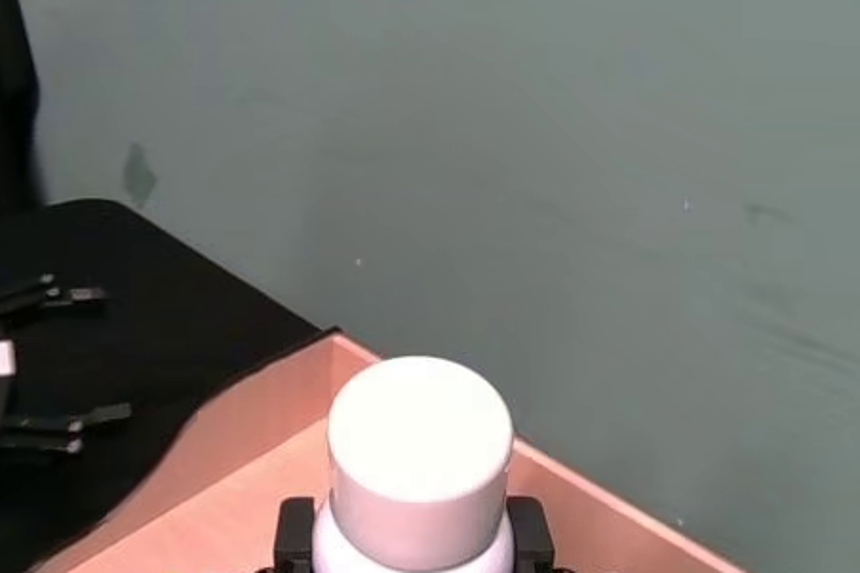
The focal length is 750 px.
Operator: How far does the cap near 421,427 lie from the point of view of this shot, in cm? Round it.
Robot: 13 cm
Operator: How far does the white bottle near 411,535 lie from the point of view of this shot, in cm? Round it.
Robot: 13 cm
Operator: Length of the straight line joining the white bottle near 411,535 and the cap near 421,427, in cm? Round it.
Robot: 2 cm
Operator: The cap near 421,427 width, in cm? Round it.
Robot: 3 cm
